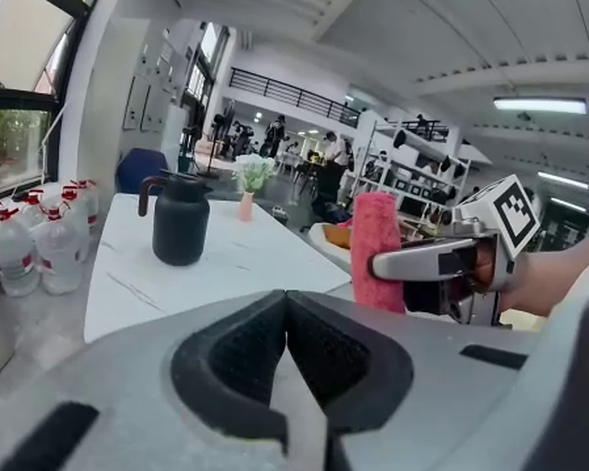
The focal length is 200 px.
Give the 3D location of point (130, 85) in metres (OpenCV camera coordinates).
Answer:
(-1.252, -1.066, 0.938)

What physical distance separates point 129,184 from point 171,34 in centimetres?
226.1

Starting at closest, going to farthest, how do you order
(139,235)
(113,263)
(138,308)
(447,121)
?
(138,308)
(113,263)
(139,235)
(447,121)

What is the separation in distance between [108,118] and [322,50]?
9.283ft

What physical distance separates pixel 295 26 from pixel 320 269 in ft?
10.085

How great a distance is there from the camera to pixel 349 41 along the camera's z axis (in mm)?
1898

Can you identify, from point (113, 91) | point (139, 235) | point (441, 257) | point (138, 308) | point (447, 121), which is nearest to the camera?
point (441, 257)

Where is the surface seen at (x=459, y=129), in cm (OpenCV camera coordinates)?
(357.6, -205.9, 312.7)

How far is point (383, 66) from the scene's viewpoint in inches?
90.58

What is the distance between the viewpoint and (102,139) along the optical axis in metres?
1.048

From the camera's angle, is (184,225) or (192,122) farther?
(192,122)

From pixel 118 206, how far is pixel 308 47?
122.90 inches

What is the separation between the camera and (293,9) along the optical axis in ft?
4.967

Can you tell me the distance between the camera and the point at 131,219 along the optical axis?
54.8 cm

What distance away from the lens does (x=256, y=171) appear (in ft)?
2.602

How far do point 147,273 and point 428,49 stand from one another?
3367 millimetres

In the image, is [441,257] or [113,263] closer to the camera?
[441,257]

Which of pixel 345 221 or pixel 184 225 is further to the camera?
pixel 345 221

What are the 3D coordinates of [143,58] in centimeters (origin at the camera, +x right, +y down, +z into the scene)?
(-119.4, -132.3, 90.5)

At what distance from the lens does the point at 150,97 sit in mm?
1261

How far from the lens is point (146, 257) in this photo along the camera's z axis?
1.463 ft

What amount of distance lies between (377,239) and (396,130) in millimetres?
2868

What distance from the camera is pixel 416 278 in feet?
0.559
